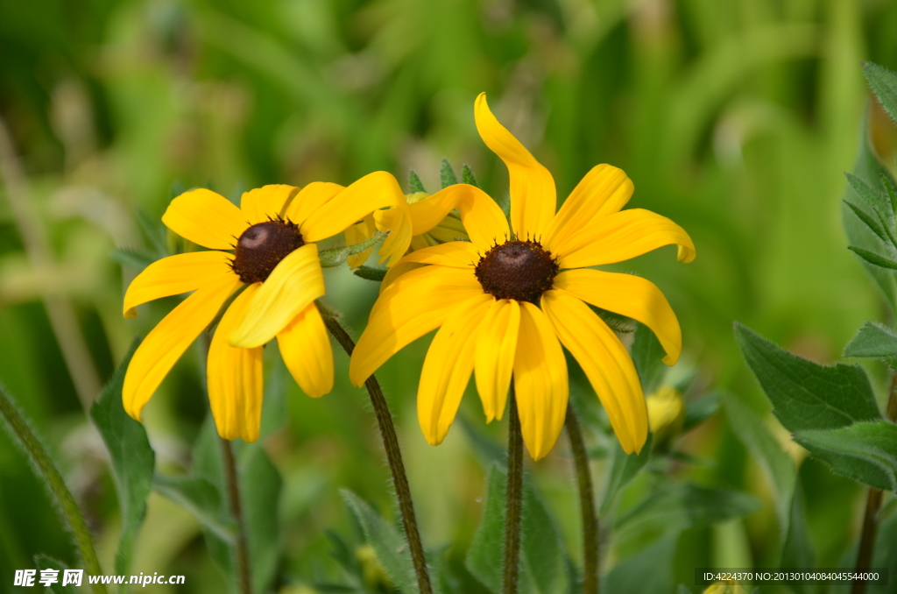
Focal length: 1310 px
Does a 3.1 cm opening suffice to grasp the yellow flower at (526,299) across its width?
no
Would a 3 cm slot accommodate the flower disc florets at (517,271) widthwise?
yes
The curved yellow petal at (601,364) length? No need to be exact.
3 cm
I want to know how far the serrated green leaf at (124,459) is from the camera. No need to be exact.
31 cm
